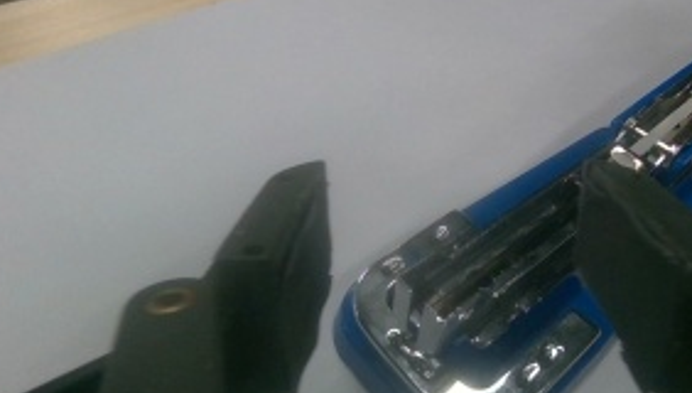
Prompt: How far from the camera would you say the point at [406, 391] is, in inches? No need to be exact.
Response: 5in

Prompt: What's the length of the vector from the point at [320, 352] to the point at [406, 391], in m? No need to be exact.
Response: 0.03m

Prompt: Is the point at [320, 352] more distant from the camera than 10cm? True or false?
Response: true

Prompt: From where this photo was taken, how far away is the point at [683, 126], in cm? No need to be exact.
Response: 16cm

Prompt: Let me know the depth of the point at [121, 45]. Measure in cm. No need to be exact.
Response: 25cm

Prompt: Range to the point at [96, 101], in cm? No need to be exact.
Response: 22cm

